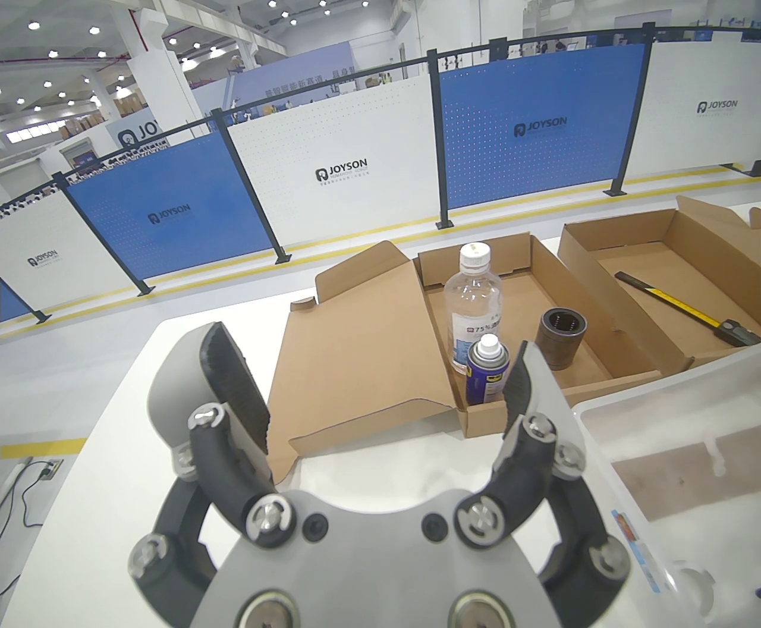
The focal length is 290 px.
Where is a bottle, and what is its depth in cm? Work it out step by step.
Location: (474, 291)
Opposite edges: (447, 309), (501, 306)
Apparent size = sqrt((501 - 447)**2 + (309 - 306)**2) = 54 px
Real size ~ 6.0 cm
Depth = focal length * real size / apparent size = 290 * 6.0 / 54 = 32.2 cm
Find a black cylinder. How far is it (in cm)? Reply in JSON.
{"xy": [561, 330], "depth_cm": 36.0}
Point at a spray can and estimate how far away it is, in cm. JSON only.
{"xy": [487, 356], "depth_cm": 29.3}
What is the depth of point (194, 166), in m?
2.04
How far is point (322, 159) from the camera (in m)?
2.08
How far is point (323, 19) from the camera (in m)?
2.01
